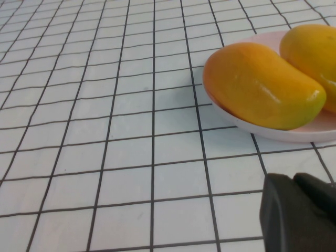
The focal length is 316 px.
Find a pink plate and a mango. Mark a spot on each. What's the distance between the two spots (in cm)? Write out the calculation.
Pink plate: pixel (283, 134), depth ≈ 28.0 cm
Mango: pixel (260, 84), depth ≈ 27.6 cm
Difference across the image ≈ 4.8 cm
Depth difference = 28.0 - 27.6 = 0.4 cm
Straight-line distance = √(difference across the image² + depth difference²) = √(4.8² + 0.4²) = 4.8 cm
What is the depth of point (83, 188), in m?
0.295
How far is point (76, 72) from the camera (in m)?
0.455
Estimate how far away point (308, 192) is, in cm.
9.5
